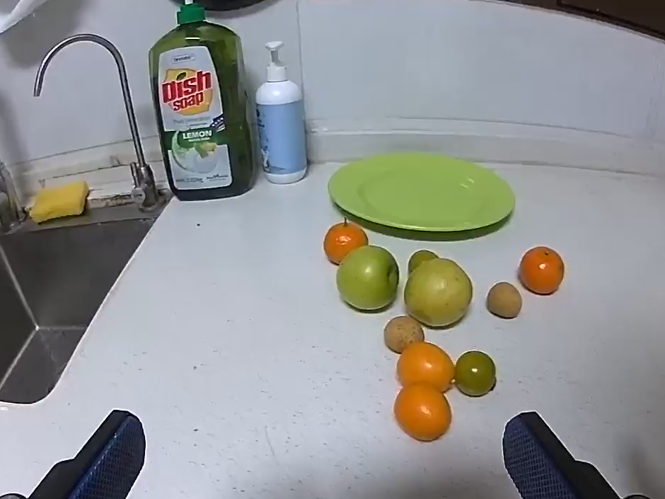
Q1. Where the green dish soap bottle is the reference, is the green plate located at <421, 192> right or left of it in the photo?
(A) left
(B) right
A1. (B)

Q2. In relation to the green apple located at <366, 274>, is the green dish soap bottle right or left in the image?
(A) left
(B) right
A2. (A)

Q3. On screen, must the green dish soap bottle move down or up to reach the green apple?
(A) up
(B) down
A3. (B)

